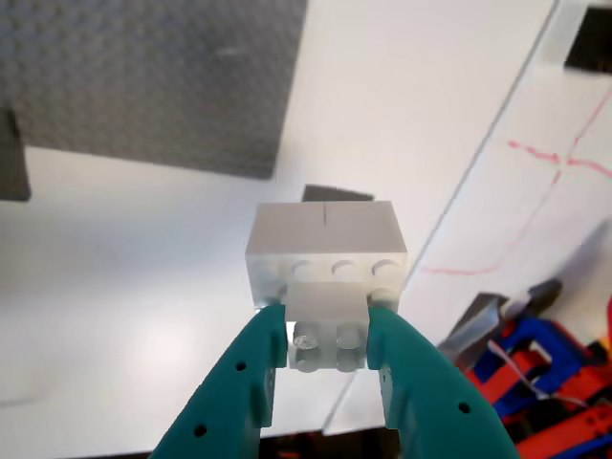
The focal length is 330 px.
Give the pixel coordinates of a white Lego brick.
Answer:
[327, 268]

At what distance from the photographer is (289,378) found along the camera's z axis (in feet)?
0.96

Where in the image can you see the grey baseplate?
[153, 76]

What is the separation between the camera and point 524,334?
1.155 ft

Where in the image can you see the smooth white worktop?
(134, 287)
